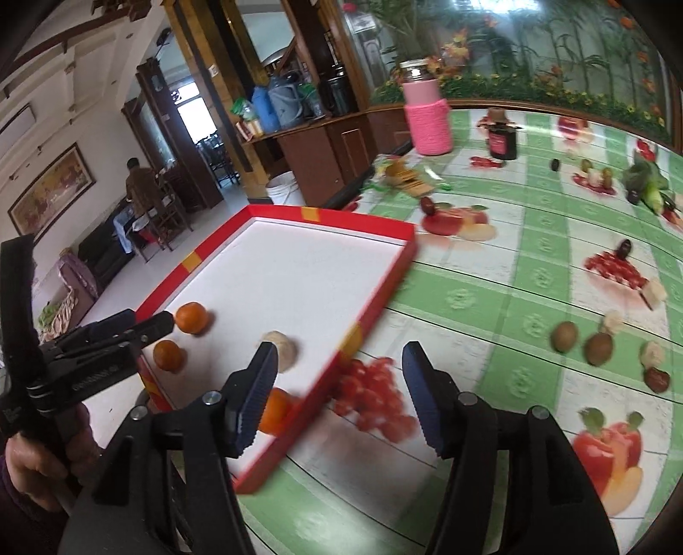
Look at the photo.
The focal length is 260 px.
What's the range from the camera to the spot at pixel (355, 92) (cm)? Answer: 115 cm.
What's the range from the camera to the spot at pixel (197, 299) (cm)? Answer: 28 cm.
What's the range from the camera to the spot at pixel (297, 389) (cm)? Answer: 18 cm.
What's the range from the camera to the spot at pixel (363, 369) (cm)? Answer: 18 cm.
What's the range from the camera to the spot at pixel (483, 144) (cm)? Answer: 42 cm.
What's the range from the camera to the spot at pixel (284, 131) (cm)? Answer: 139 cm.
